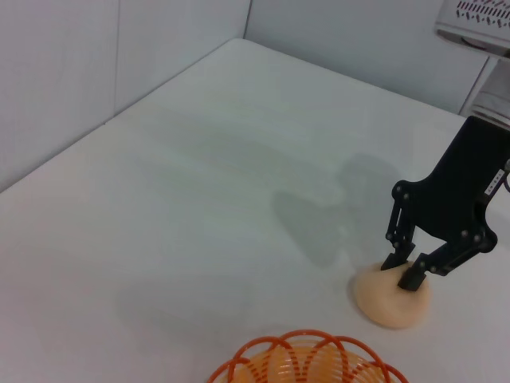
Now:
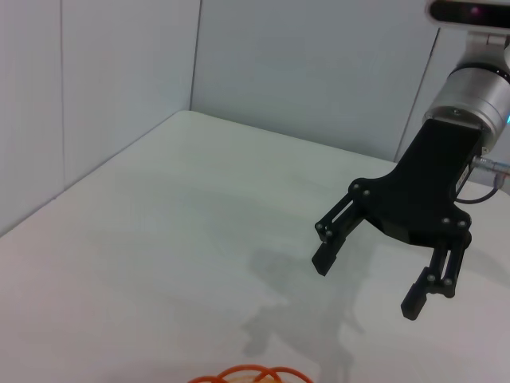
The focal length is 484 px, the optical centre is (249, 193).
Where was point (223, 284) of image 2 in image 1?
[273, 230]
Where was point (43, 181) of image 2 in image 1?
[95, 105]
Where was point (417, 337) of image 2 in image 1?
[472, 305]
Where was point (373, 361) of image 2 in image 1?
[425, 326]
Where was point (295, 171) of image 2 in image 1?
[351, 116]
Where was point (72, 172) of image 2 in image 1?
[123, 97]
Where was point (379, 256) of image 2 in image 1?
hidden
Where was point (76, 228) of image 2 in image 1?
[127, 157]
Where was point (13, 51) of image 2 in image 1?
out of view
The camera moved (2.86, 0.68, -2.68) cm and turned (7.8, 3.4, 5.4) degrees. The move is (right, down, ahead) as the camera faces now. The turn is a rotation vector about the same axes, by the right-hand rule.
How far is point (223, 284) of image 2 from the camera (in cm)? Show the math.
Same point in image 1: (273, 230)
Lens distortion: small
Corrected for the turn = (273, 230) rotated by (-7.8, -3.4, -5.4) degrees = (251, 296)
Parallax in x = 251 - 223 = 28 px
Pixels from centre = 251 - 249 = 2 px
Depth = (focal length · move right - pixels from centre · move ahead) / parallax = (484 · 2.86 - 2 · (-2.68)) / 28 = (1384.24 - (-5.36)) / 28 = 1389.6 / 28 = 49.6 cm
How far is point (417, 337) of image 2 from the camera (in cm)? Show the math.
Same point in image 1: (472, 305)
Lens distortion: small
Corrected for the turn = (472, 305) rotated by (-7.8, -3.4, -5.4) degrees = (459, 352)
Parallax in x = 459 - 417 = 42 px
Pixels from centre = 459 - 249 = 210 px
Depth = (focal length · move right - pixels from centre · move ahead) / parallax = (484 · 2.86 - 210 · (-2.68)) / 42 = (1384.24 - (-562.8)) / 42 = 1947.04 / 42 = 46.4 cm
